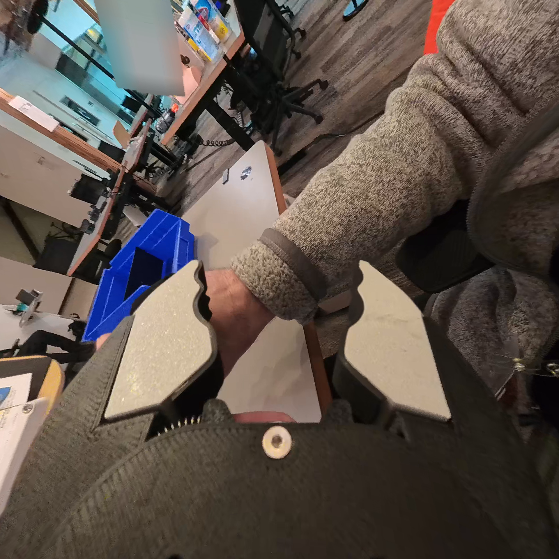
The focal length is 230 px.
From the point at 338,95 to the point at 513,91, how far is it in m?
2.099

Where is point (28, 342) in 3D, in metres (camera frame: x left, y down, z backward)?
(3.223, 0.805, -3.010)

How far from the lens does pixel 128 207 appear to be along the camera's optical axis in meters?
3.271

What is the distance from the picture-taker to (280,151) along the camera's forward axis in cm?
204.6

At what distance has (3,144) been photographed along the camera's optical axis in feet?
15.920

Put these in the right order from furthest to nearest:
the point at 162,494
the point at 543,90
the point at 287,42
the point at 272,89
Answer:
the point at 272,89 > the point at 287,42 > the point at 543,90 > the point at 162,494

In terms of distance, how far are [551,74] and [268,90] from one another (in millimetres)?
2174

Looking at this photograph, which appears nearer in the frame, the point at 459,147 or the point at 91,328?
the point at 459,147

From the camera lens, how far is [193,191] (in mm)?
3116

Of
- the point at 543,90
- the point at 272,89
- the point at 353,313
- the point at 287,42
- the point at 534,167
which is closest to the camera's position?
the point at 353,313

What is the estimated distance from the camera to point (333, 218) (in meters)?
0.198

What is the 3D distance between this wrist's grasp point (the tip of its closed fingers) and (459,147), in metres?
0.183

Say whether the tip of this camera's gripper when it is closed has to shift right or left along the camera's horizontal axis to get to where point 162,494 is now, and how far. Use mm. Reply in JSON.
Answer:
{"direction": "left", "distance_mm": 21}

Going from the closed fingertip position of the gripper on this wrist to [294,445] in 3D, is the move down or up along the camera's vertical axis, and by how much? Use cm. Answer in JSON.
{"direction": "down", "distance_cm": 4.5}

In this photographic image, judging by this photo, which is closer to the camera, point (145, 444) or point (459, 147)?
point (145, 444)

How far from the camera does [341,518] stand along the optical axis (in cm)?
4.0

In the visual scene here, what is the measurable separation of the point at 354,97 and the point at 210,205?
1.685 m

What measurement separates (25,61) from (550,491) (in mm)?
8670

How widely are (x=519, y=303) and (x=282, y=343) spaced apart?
0.231 meters

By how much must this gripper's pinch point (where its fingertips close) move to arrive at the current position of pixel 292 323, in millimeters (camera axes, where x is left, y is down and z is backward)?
(-17, 66, -159)

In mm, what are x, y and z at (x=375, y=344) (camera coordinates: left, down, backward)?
(-31, 21, -76)

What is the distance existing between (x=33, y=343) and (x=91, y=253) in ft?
6.161

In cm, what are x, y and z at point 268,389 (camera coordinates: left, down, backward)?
(1.4, 13.6, -28.9)

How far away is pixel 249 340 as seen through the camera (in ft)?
0.644

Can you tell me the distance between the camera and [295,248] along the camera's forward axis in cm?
19.3

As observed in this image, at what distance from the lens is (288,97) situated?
190.8 cm
